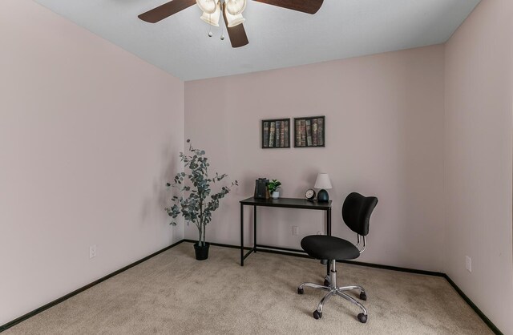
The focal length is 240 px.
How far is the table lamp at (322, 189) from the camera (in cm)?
282.2
